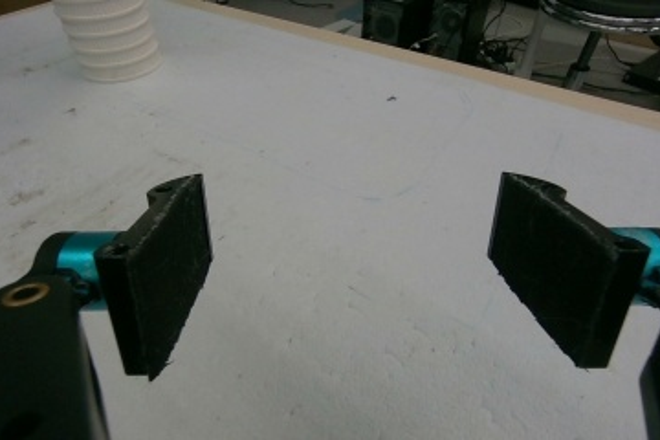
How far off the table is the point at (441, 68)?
~0.0 cm.

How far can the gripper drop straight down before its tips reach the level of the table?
~9.2 cm.

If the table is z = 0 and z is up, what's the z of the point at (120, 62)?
~1.9 cm.

